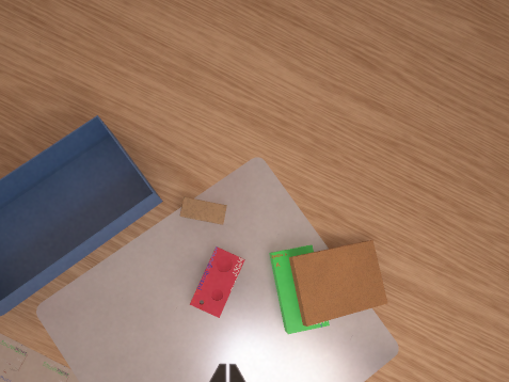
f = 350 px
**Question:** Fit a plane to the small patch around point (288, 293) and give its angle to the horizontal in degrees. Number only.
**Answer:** 0

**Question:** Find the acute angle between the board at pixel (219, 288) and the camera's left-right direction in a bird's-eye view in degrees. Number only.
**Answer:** 66

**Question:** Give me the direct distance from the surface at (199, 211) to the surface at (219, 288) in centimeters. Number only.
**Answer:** 10.9

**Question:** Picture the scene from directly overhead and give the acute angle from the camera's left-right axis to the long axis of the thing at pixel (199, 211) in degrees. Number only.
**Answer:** 10

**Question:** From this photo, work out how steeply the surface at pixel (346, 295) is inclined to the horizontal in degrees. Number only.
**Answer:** 14

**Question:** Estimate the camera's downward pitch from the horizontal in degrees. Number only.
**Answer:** 78

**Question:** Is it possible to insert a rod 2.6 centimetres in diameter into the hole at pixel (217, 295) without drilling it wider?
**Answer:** No.

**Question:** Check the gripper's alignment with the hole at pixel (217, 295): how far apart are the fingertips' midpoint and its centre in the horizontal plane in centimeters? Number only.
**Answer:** 1.1

